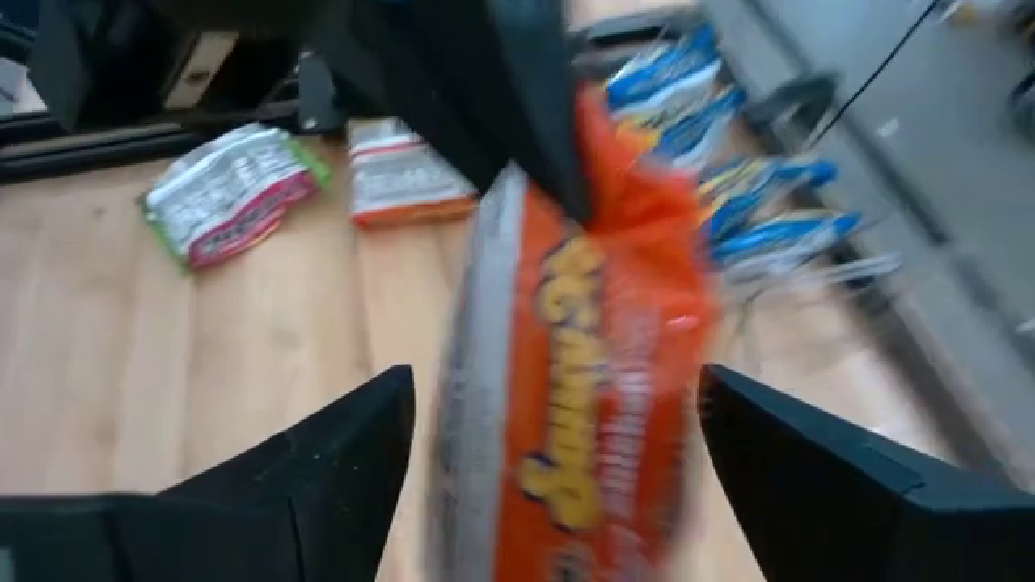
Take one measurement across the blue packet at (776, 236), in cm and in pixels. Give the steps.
Actual size ≈ 9.4 cm
Opposite edges: (713, 245), (855, 226)
Apparent size = √((855 - 713)² + (245 - 226)²) = 143 px
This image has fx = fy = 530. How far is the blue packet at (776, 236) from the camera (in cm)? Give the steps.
Distance from the camera = focal length × actual size / apparent size = 530 × 9.4 / 143 = 34.8 cm
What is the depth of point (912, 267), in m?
1.43
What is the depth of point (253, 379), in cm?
39.5
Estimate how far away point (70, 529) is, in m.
0.04
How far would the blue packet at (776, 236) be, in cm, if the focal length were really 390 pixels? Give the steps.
Distance from the camera = focal length × actual size / apparent size = 390 × 9.4 / 143 = 25.6 cm
